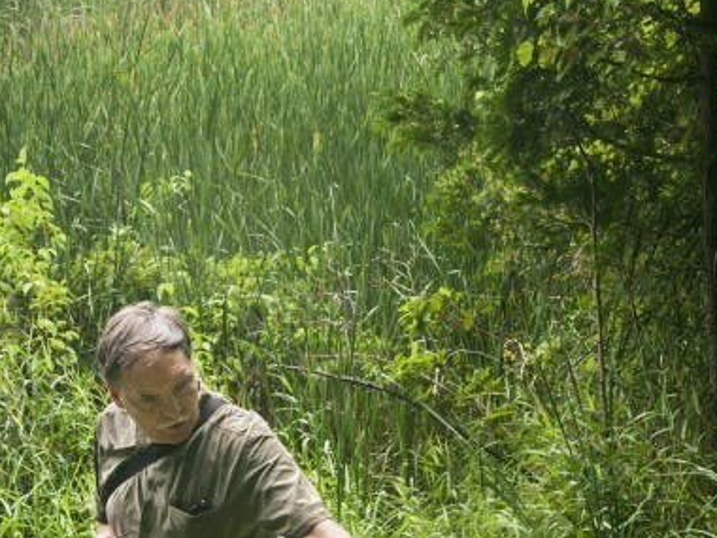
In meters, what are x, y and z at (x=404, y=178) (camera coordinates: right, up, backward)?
(0.21, 0.40, -7.27)

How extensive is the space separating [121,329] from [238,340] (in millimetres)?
3153

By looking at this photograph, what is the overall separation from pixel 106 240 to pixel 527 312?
181 centimetres

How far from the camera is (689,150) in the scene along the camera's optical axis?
465cm

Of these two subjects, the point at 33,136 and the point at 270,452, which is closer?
the point at 270,452

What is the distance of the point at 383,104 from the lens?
5.22 meters

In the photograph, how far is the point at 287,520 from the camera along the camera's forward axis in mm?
2823

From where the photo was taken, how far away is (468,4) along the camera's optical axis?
483 cm

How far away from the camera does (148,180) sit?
7297mm

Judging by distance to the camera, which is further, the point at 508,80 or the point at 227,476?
the point at 508,80

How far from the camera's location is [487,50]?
15.8 ft

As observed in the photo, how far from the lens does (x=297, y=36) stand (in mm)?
9952

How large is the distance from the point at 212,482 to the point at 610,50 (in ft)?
7.44

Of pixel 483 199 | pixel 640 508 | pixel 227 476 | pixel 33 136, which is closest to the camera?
pixel 227 476

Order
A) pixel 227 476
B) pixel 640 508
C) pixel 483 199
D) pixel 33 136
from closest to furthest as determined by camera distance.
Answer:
pixel 227 476
pixel 640 508
pixel 483 199
pixel 33 136

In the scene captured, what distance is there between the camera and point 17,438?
217 inches

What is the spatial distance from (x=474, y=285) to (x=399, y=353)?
25.6 inches

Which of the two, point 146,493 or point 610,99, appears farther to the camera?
point 610,99

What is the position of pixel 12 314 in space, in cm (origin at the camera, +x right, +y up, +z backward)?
(-129, -17, -597)

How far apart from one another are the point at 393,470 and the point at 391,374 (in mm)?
346

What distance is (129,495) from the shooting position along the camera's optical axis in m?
3.03

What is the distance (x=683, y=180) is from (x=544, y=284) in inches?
33.4

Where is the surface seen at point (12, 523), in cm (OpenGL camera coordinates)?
(-107, -78, -488)
